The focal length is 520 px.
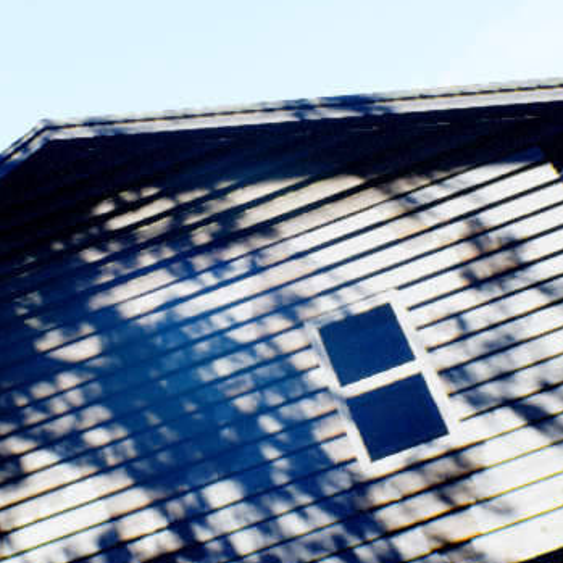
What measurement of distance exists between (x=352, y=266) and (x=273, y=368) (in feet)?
4.53

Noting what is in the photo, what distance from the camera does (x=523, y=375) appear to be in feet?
17.7

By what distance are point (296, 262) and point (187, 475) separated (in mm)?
2471

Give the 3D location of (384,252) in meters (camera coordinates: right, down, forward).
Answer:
(1.09, -0.34, 5.73)

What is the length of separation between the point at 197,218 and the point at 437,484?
144 inches

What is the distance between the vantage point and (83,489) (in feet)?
17.5

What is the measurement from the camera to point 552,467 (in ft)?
17.0

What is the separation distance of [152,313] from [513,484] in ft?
12.8

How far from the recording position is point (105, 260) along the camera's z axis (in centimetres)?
589

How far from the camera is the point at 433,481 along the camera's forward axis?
5.21 m

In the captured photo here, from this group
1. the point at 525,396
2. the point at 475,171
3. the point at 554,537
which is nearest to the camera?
the point at 554,537

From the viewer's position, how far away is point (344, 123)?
19.4 feet

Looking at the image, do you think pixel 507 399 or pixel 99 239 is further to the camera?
pixel 99 239

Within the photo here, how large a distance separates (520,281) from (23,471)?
555cm

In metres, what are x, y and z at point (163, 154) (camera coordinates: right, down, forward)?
(-1.47, -1.59, 6.16)

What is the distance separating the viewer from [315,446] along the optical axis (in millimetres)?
5329

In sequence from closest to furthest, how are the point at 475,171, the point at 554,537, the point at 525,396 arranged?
the point at 554,537 → the point at 525,396 → the point at 475,171

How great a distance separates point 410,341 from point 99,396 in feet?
11.0

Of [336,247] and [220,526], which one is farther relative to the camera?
[336,247]

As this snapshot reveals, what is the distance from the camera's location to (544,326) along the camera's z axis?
5.47 metres

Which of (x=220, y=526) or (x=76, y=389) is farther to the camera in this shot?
(x=76, y=389)

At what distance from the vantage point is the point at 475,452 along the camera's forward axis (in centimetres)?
525

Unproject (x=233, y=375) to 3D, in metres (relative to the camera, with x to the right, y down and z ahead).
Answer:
(-0.54, 0.97, 5.52)
